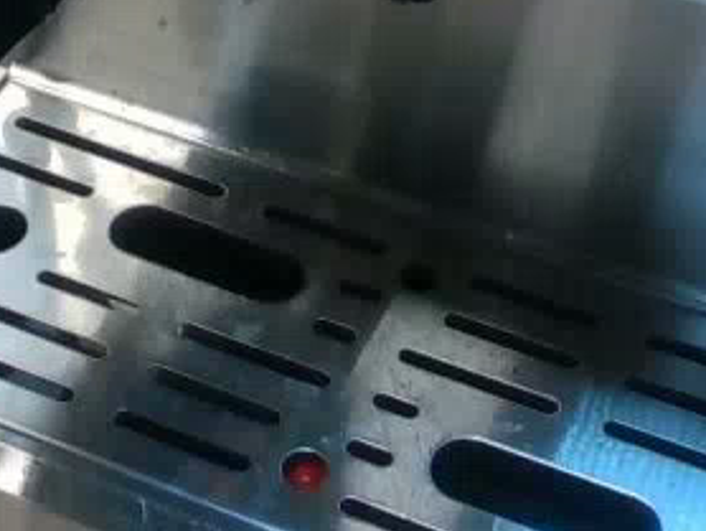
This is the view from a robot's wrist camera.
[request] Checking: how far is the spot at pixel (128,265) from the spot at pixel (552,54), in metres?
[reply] 0.124m or so.
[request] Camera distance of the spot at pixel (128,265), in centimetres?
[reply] That's 41.1cm.
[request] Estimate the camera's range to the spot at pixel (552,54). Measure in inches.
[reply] The camera is 14.8in from the spot at pixel (552,54).
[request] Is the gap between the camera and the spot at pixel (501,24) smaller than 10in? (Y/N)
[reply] N
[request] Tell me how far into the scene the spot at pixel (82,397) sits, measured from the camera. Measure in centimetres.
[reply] It's roughly 38.1cm from the lens.
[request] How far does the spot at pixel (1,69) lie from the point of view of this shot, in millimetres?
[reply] Estimated at 463mm.
